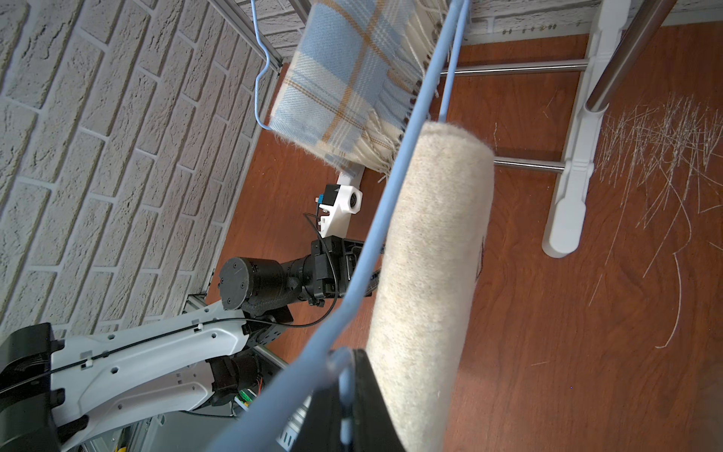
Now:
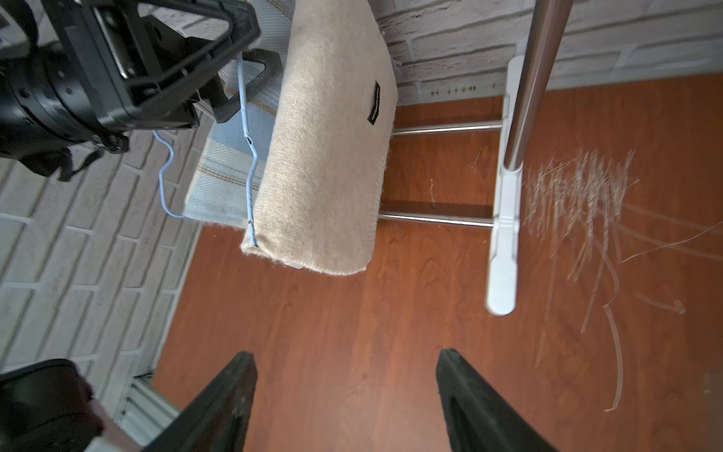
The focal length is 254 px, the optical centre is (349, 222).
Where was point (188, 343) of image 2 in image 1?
hidden
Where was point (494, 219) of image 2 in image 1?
[565, 163]
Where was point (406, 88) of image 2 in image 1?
[475, 25]
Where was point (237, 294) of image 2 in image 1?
[286, 228]
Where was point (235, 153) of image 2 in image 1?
[321, 69]
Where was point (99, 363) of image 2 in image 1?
[163, 278]
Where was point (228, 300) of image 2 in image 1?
[276, 233]
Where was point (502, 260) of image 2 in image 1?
[570, 202]
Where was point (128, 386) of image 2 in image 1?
[184, 302]
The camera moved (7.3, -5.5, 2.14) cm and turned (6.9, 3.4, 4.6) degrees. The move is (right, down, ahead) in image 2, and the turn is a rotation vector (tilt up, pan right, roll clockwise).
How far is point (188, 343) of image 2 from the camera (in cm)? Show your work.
Match in image 1: hidden, so can't triangulate
Depth ≈ 63.5 cm
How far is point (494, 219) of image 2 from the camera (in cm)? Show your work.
Match in image 1: (565, 163)
Lens distortion: small
With the camera's turn undone = (565, 163) rotated by (-6.9, -3.4, -4.6) degrees = (532, 181)
Disparity in x = 532 - 494 = 38 px
Pixels from centre = 532 - 349 = 183 px
Depth = (focal length * move right - pixels from centre * move ahead) / disparity = (254 * 7.3 - 183 * 2.14) / 38 = (1854.2 - 391.62) / 38 = 1462.58 / 38 = 38.5 cm
